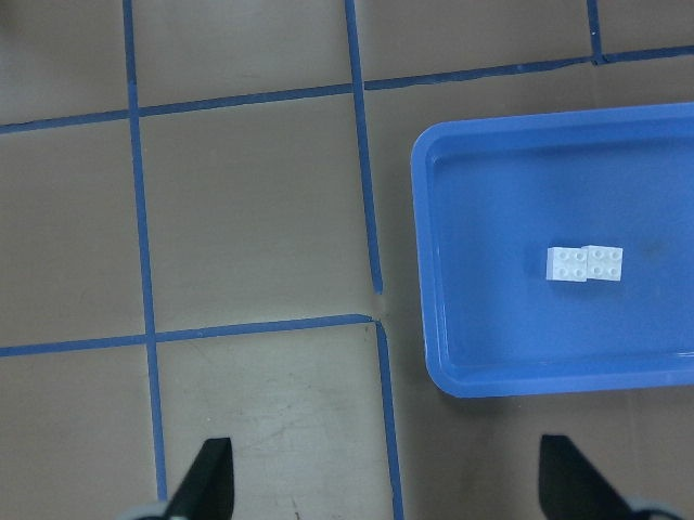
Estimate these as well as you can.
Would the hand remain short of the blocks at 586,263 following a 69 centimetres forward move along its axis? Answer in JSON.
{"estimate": false}
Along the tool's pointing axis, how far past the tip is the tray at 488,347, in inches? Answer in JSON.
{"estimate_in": 13.4}
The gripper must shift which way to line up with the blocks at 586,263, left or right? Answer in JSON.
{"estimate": "right"}
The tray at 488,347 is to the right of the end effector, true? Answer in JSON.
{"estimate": true}
